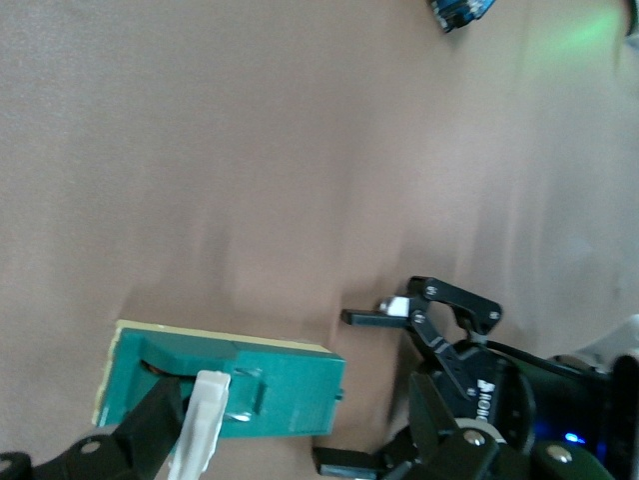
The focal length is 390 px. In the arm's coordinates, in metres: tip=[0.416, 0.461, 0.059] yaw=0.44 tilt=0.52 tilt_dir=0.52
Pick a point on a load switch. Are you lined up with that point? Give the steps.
Load switch: pixel (260, 390)
Where the gripper would land: (269, 360)
Offset right in the image ≈ -0.005 m
Offset up in the image ≈ -0.014 m
Image right, in the arm's axes = (cos(yaw), sin(yaw)) = (cos(0.44), sin(0.44)) = (0.905, 0.426)
Image up, in the arm's axes = (-sin(yaw), cos(yaw)) = (-0.426, 0.905)
Move = offset right × image right + offset up × image up = -0.005 × (0.905, 0.426) + (-0.014) × (-0.426, 0.905) = (0.001, -0.015) m
New position = tip + move = (0.416, 0.461) + (0.001, -0.015) = (0.417, 0.446) m
Distance to move = √(0.001² + (-0.015)²) = 0.015 m
Lined up (within 0.02 m)? 0.015 < 0.02, so yes
